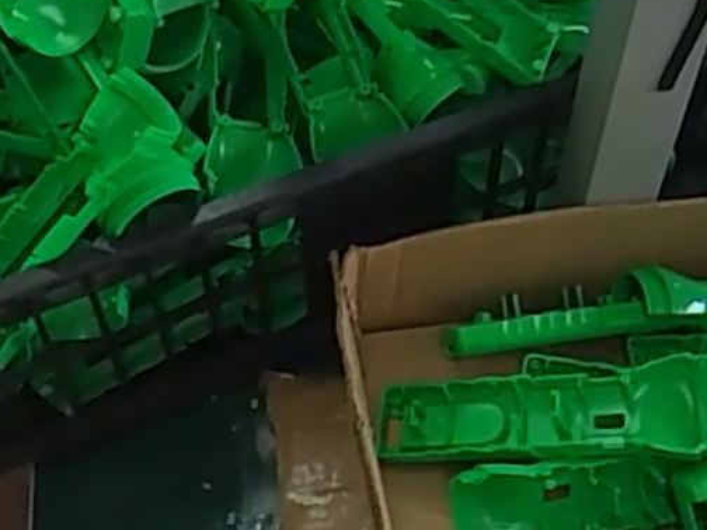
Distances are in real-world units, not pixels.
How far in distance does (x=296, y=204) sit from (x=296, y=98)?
6.2 cm

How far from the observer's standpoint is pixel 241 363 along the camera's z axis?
0.57m

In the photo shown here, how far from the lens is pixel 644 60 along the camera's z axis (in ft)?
1.56

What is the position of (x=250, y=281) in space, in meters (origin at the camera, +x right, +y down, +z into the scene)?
(-0.057, 0.009, 0.535)

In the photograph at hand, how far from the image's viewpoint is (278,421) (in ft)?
1.84

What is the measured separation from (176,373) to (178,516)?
83 millimetres

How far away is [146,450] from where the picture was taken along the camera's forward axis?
1.772 feet

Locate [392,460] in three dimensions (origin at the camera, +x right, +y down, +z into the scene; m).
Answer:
(0.019, 0.101, 0.512)

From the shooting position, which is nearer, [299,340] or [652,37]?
[652,37]

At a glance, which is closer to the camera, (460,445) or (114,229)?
(114,229)

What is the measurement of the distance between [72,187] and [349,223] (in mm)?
148

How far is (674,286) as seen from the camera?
1.800 feet

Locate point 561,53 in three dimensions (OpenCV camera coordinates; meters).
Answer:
(0.116, -0.119, 0.570)

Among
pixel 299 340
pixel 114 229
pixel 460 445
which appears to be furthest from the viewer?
pixel 299 340

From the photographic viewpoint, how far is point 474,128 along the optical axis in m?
0.52

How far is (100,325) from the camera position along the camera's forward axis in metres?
0.50

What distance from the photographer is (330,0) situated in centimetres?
53.9

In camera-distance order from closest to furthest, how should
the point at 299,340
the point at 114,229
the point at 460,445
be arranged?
the point at 114,229 → the point at 460,445 → the point at 299,340

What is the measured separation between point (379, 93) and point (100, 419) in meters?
0.23

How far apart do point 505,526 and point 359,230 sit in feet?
0.56

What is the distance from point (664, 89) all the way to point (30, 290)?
0.31 m

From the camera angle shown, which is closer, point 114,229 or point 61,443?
point 114,229

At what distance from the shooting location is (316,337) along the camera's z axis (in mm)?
574
